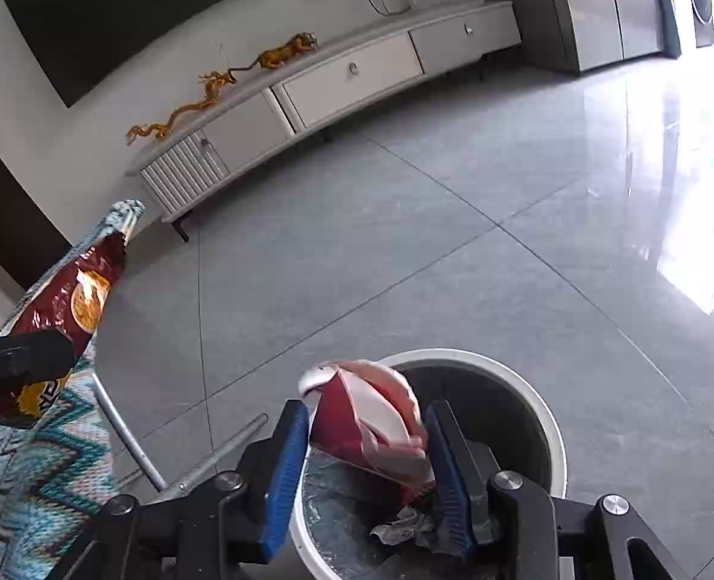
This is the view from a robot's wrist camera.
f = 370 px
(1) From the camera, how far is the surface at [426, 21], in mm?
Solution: 1234
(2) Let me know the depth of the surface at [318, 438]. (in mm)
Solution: 113
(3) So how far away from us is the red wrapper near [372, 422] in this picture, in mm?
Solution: 110
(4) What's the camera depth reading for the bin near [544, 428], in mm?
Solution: 264
